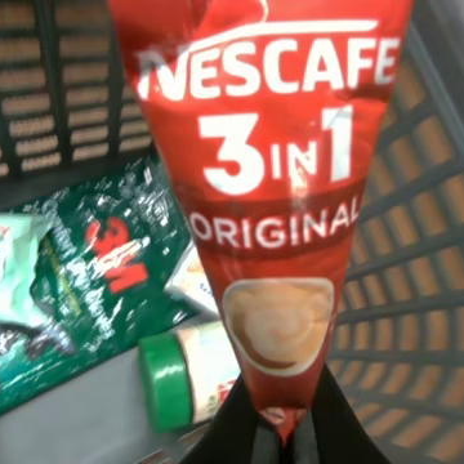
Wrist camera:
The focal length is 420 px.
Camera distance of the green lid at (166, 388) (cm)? I'd say 27.6 centimetres.
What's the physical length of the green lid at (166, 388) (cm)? Estimated 6.4 centimetres.
